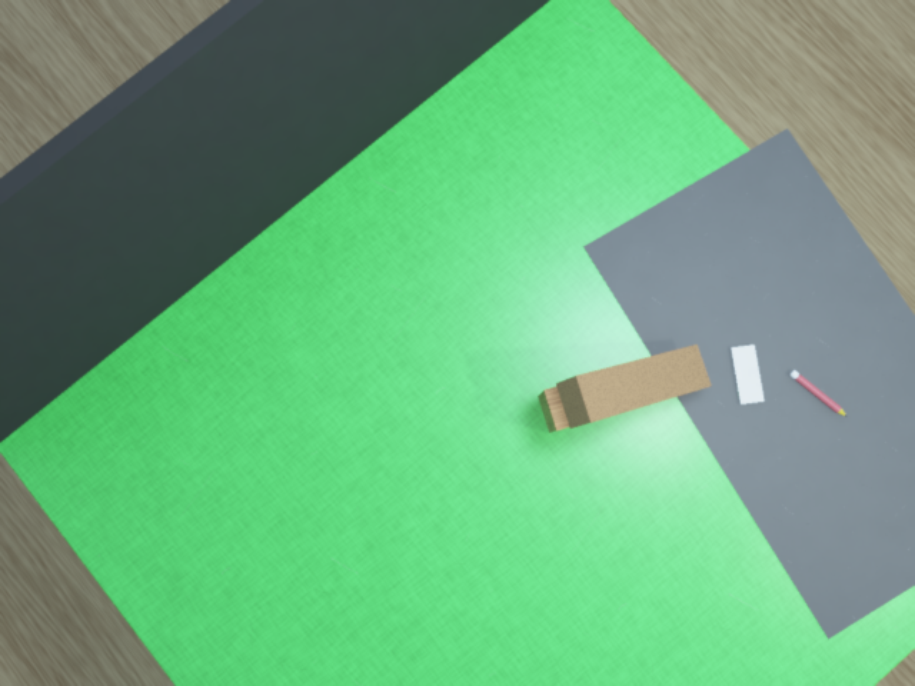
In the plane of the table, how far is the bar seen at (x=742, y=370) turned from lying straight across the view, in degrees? 83
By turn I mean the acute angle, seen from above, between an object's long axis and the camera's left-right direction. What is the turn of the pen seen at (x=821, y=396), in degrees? 40
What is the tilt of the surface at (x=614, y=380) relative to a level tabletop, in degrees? 32
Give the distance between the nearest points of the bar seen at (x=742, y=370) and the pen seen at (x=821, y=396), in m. 0.041
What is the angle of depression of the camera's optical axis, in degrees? 82
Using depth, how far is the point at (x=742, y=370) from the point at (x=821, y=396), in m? 0.109
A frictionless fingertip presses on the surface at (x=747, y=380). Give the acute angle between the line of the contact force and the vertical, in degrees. 0
